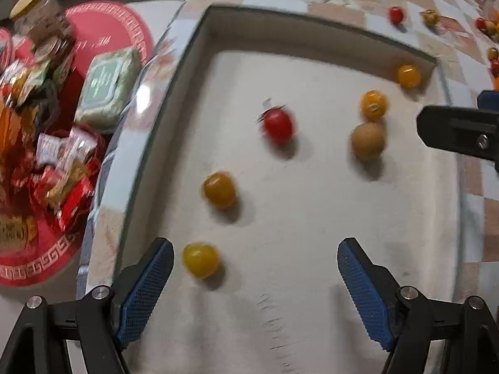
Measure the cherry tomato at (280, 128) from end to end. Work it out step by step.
Real span ≈ 2.4 cm
Opposite edges: (269, 109), (288, 141)
Span in pixels = √((288 − 269)² + (141 − 109)²) = 37 px
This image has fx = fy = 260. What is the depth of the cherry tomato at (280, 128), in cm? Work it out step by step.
Depth = focal length × real span / span in pixels = 260 × 2.4 / 37 = 16.9 cm
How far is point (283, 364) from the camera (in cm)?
13.0
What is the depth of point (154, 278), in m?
0.091
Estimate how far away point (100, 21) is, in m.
0.479
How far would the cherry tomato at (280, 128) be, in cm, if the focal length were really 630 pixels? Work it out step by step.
Depth = focal length × real span / span in pixels = 630 × 2.4 / 37 = 40.9 cm
